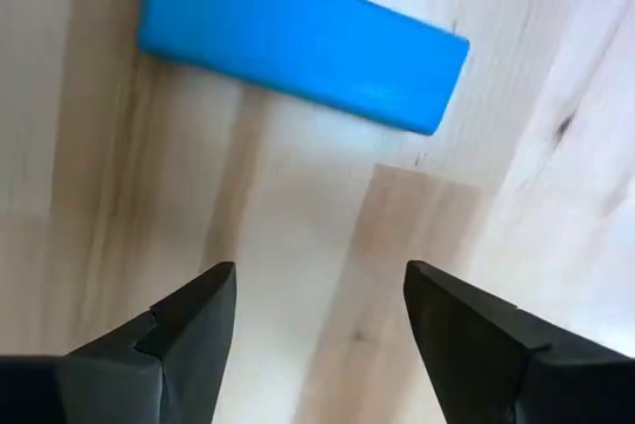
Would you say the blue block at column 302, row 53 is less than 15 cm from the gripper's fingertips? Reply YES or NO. YES
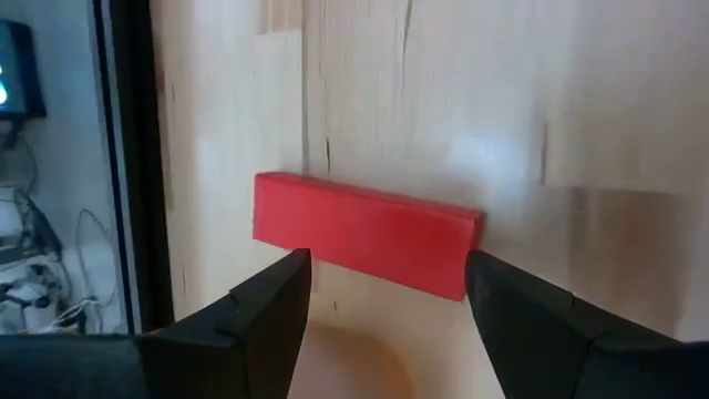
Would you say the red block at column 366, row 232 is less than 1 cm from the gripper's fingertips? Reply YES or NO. NO
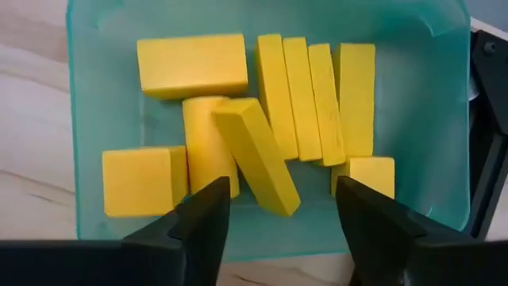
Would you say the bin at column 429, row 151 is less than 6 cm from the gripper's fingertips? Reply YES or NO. NO
